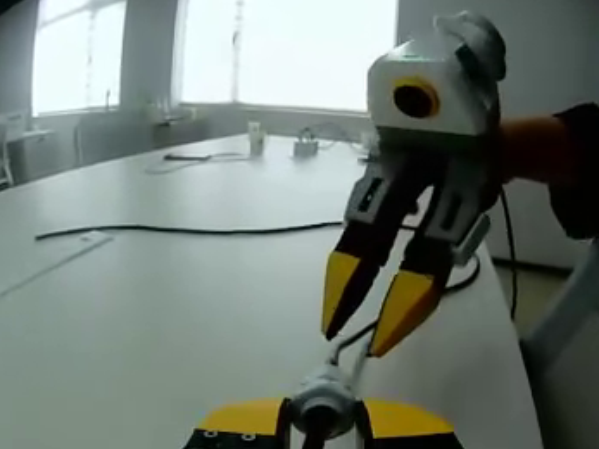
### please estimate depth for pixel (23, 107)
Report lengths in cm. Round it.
approximately 374 centimetres

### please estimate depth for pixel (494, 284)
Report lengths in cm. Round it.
approximately 44 centimetres

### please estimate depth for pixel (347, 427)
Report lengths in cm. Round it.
approximately 11 centimetres

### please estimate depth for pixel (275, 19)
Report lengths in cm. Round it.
approximately 242 centimetres

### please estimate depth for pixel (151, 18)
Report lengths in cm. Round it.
approximately 270 centimetres

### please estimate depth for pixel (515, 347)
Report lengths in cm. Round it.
approximately 31 centimetres

